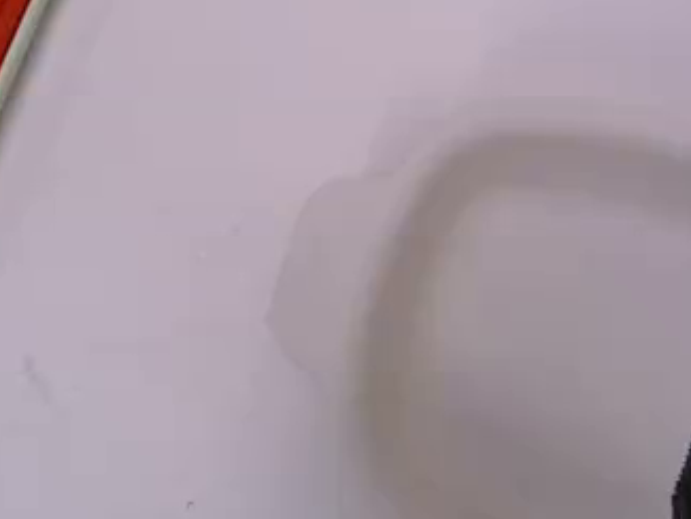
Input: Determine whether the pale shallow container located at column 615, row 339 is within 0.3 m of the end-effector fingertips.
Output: yep
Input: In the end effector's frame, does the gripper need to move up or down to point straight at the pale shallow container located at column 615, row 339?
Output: down
